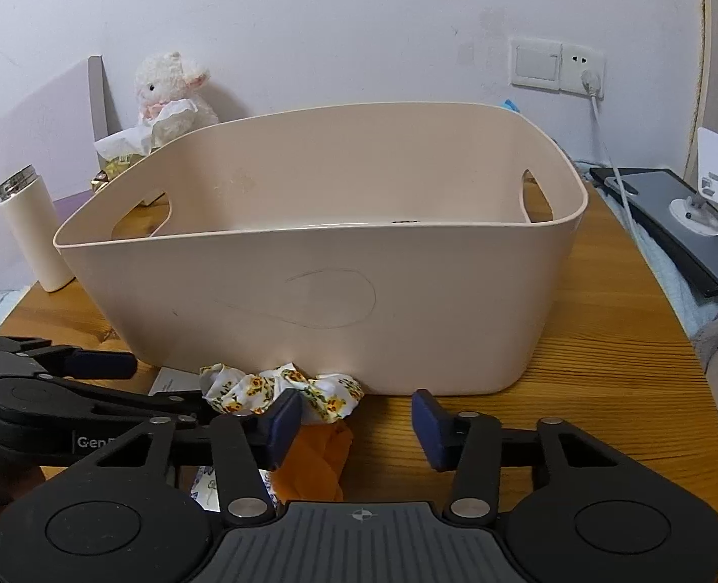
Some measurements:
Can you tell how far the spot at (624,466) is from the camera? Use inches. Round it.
2 in
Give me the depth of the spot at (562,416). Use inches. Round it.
7 in
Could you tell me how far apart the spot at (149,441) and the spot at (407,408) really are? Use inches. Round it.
6 in
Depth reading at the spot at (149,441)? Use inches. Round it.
3 in
